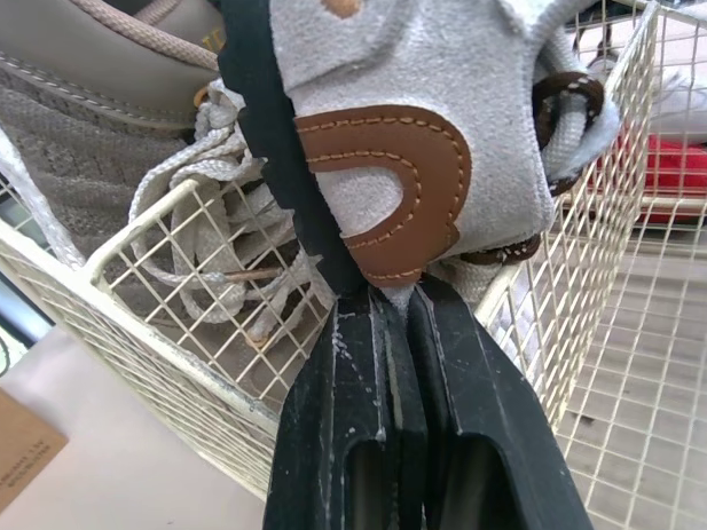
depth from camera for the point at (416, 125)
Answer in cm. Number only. 6.7
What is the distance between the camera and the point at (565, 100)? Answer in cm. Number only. 7.6
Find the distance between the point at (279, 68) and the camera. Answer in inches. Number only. 2.7
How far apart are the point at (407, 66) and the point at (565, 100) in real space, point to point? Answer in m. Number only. 0.030
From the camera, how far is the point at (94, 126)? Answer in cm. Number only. 12.7
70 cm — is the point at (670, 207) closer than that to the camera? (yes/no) yes
